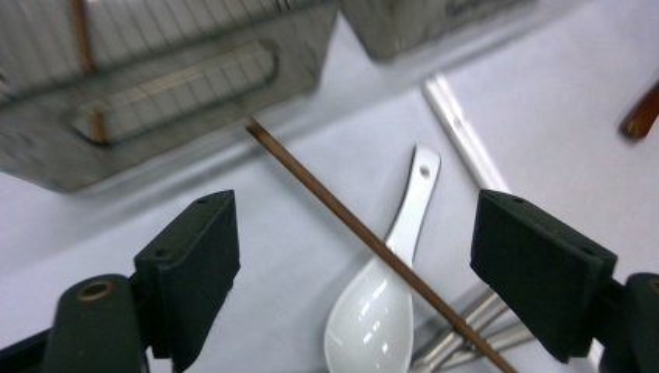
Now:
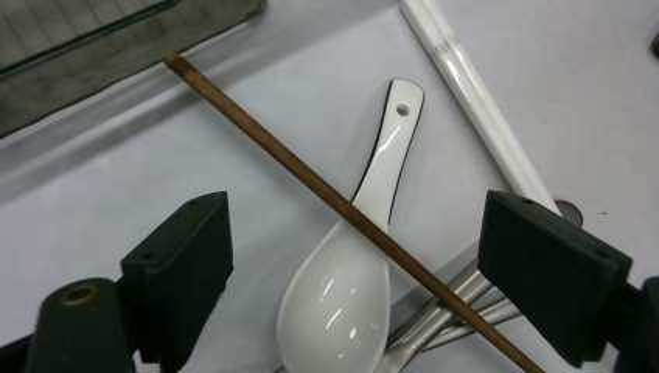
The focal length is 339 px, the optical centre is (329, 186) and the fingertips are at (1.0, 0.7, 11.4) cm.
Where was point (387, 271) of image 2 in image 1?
[411, 299]
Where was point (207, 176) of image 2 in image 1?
[267, 216]
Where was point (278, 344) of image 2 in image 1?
[328, 354]
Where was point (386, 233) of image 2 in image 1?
[410, 269]
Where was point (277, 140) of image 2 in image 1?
[327, 191]
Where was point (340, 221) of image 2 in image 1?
[375, 257]
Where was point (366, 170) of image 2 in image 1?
[395, 218]
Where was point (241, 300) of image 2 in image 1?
[293, 320]
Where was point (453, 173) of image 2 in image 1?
[463, 223]
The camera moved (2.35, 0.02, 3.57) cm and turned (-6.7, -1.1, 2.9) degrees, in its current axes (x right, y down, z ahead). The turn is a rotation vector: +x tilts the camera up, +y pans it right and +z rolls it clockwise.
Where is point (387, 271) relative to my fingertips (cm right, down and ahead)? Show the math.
Match in image 1: (411, 299)
Lens distortion: small
Without the rotation = (411, 299) rotated by (6.7, 1.1, -2.9) degrees = (420, 253)
Parallax in x = 420 - 387 = 33 px
Pixels from centre = 420 - 329 = 91 px
Depth = (focal length * move right - pixels from centre * move ahead) / parallax = (339 * 2.35 - 91 * 3.57) / 33 = (796.65 - 324.87) / 33 = 471.78 / 33 = 14.3 cm
Right of the camera = (x - centre x) * depth / focal length = (387 - 329) * 14.3 / 339 = 2.4 cm
Down from the camera = (y - centre y) * depth / focal length = (271 - 186) * 14.3 / 339 = 3.6 cm
Offset = (right, down, depth) - fingertips = (2.4, 3.6, 14.3) - (1.0, 0.7, 11.4) = (1.4, 2.9, 2.9) cm
Would closing now pinch that exact spot? no
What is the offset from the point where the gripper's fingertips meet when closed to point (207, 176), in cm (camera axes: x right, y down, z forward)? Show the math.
Match in image 1: (267, 216)
Lens distortion: small
Without the rotation = (267, 216) rotated by (6.7, 1.1, -2.9) degrees = (275, 179)
Parallax in x = 275 - 207 = 68 px
Pixels from centre = 275 - 329 = -54 px
Depth = (focal length * move right - pixels from centre * move ahead) / parallax = (339 * 2.35 - (-54) * 3.57) / 68 = (796.65 - (-192.78)) / 68 = 989.43 / 68 = 14.6 cm
Right of the camera = (x - centre x) * depth / focal length = (207 - 329) * 14.6 / 339 = -5.3 cm
Down from the camera = (y - centre y) * depth / focal length = (176 - 186) * 14.6 / 339 = -0.4 cm
Offset = (right, down, depth) - fingertips = (-5.3, -0.4, 14.6) - (1.0, 0.7, 11.4) = (-6.3, -1.1, 3.2) cm
Would closing now pinch that exact spot? no
